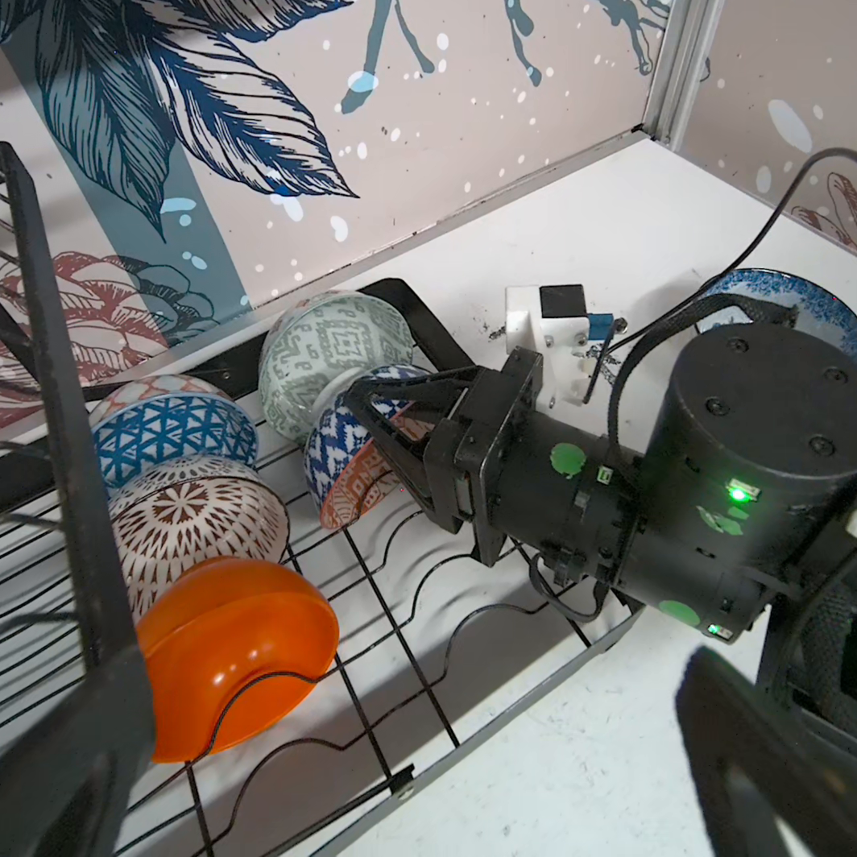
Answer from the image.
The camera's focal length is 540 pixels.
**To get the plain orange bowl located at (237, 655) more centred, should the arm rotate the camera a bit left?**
Yes.

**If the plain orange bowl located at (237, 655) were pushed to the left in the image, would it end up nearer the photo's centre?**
No.

